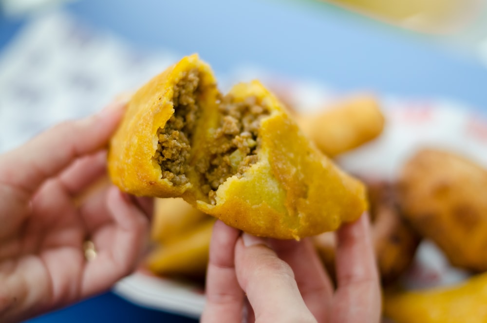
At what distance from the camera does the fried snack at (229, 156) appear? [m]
0.245 metres
